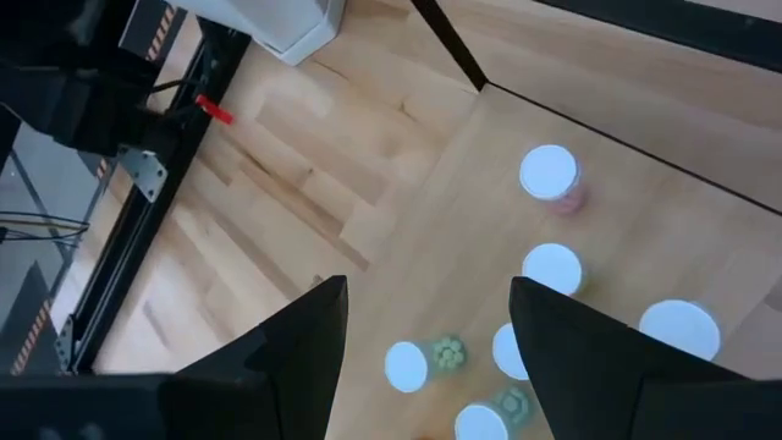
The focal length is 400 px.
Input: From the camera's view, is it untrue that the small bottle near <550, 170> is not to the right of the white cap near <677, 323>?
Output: No
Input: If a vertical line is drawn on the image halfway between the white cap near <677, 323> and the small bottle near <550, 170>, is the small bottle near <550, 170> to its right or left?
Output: Left
